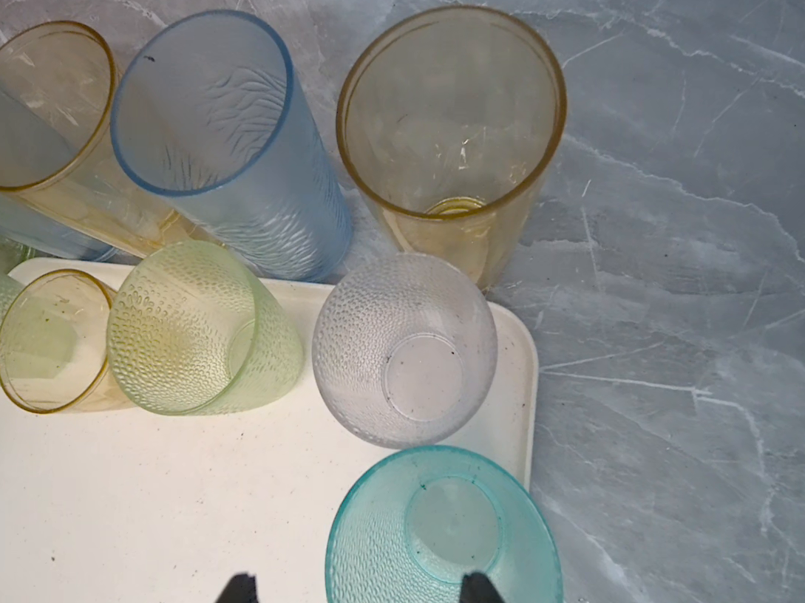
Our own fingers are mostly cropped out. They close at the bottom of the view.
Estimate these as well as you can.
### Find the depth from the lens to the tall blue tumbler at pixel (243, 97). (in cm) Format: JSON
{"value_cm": 25.0}

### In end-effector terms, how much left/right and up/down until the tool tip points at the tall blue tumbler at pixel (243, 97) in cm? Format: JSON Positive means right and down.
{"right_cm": -5.9, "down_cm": -6.6}

